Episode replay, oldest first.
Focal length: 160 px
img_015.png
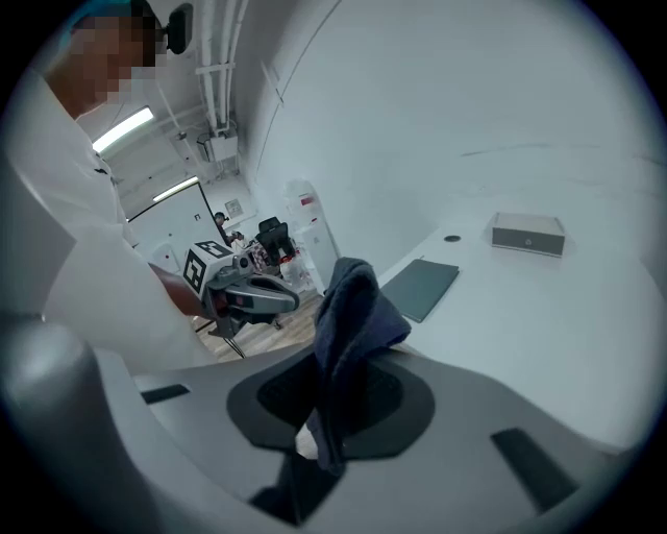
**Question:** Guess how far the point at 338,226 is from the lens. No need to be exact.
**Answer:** ~1.39 m

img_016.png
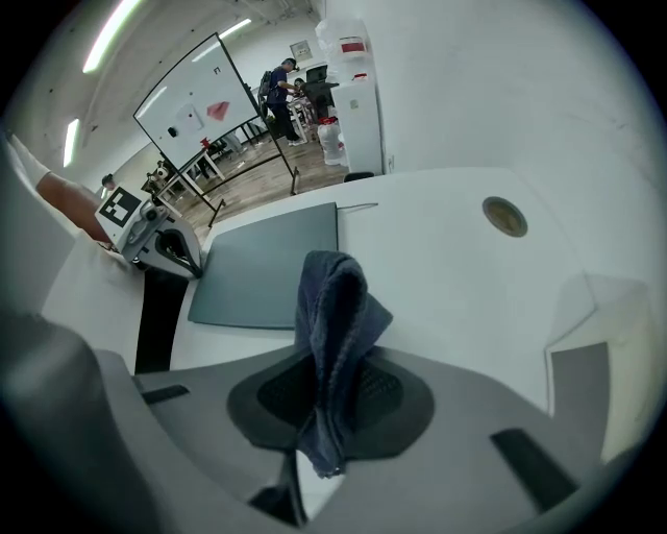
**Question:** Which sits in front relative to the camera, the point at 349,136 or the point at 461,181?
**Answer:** the point at 461,181

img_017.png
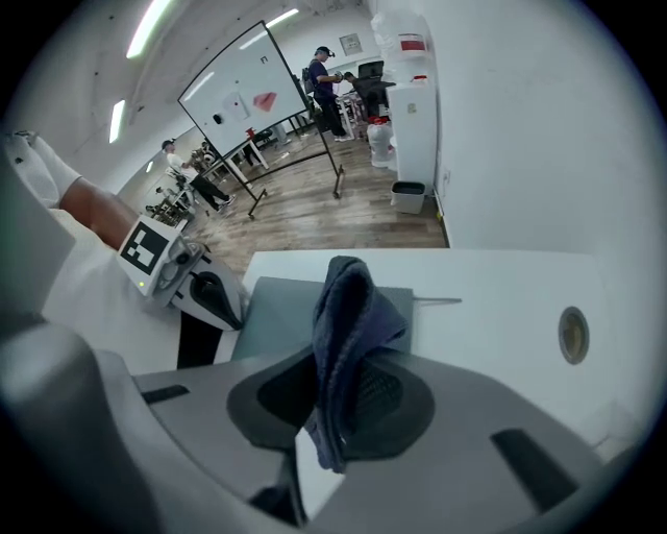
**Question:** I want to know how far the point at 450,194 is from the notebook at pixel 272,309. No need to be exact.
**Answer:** ~1.04 m

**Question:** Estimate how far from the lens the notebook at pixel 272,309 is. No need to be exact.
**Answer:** ~0.19 m

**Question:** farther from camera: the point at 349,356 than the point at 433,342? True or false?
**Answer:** false

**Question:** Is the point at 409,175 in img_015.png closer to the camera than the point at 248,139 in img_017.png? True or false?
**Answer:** true

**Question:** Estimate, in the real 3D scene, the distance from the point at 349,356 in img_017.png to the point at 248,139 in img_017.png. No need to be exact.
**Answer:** ~1.92 m

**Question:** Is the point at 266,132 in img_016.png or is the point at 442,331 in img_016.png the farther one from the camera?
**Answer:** the point at 266,132 in img_016.png

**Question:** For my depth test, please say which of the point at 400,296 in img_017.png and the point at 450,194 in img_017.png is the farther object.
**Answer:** the point at 450,194 in img_017.png

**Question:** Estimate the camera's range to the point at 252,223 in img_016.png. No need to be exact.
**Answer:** ~0.22 m

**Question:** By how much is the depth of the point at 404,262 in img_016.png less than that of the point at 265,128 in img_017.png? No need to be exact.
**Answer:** 0.98 m

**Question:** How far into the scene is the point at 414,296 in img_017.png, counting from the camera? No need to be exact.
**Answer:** ~0.15 m

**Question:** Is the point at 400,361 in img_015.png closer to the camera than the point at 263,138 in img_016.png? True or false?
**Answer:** true

